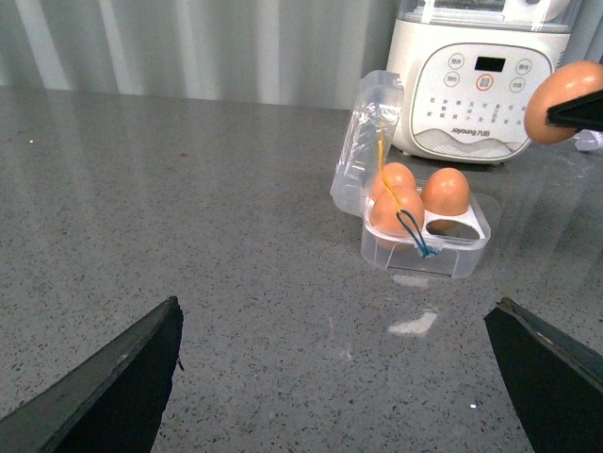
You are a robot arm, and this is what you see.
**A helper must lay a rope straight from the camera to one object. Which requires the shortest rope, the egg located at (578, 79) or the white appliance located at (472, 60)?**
The egg

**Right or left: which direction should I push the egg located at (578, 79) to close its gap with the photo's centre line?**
Left

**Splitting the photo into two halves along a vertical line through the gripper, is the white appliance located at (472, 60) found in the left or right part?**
Right

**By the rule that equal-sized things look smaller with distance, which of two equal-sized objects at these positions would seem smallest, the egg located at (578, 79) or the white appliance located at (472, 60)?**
The white appliance

